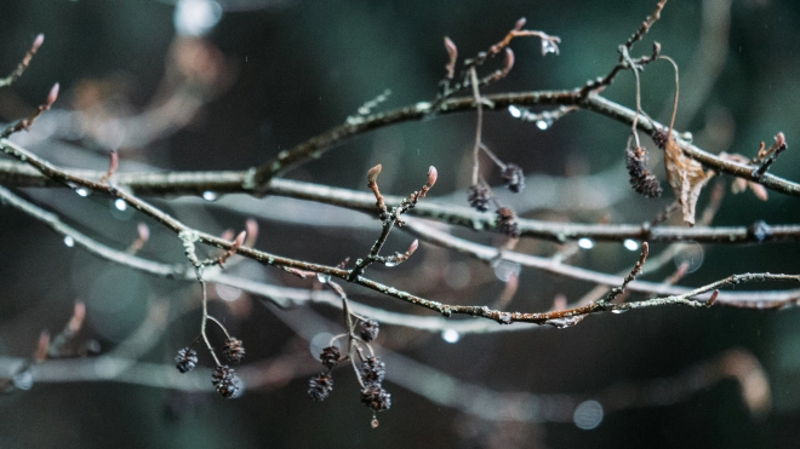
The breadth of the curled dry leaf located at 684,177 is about 1.3 centimeters.
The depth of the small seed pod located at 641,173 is 26.3 centimeters.
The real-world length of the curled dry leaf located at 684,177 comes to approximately 2.8 centimeters.
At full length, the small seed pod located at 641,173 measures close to 1.7 centimeters.
